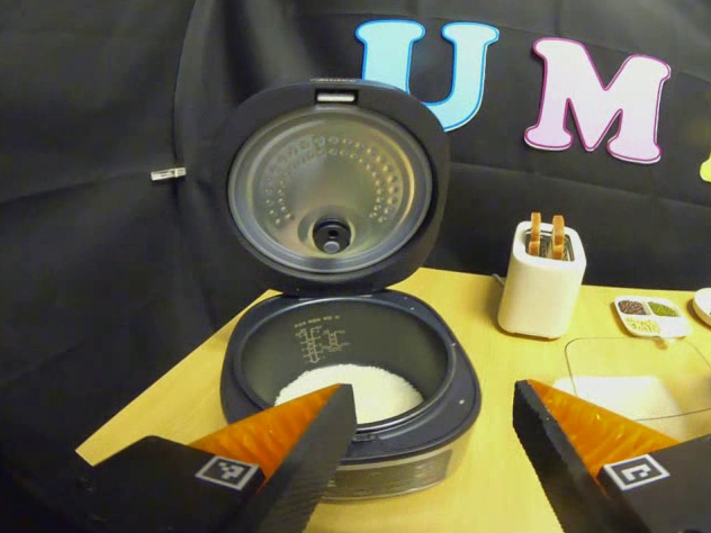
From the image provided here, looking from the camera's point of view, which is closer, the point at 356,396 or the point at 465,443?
the point at 465,443

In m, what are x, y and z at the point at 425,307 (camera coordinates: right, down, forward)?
(0.077, 0.053, 0.396)

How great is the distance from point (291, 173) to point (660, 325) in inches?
27.88

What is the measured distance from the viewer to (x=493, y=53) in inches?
24.55

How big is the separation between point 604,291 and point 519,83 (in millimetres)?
588

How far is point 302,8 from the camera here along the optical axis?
2.232ft

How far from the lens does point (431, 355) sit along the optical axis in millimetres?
360

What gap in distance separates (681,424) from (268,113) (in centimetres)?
65.6

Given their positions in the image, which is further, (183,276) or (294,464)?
(183,276)

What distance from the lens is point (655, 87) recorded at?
528 mm

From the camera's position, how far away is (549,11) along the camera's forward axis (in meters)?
0.538

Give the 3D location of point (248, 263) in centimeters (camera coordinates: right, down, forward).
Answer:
(-12.2, -0.1, 39.5)

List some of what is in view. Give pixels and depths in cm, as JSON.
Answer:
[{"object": "divided dish", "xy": [647, 315], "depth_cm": 54.2}, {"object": "rice cooker", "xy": [390, 459], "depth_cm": 22.8}, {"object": "white toaster", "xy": [542, 294], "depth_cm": 50.4}]

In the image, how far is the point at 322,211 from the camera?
0.379 m

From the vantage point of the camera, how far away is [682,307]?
0.558 m

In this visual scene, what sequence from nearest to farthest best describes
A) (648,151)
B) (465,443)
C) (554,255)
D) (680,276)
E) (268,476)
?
(268,476), (465,443), (554,255), (648,151), (680,276)

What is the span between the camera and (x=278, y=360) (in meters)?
0.394

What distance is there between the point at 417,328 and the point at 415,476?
0.181 m
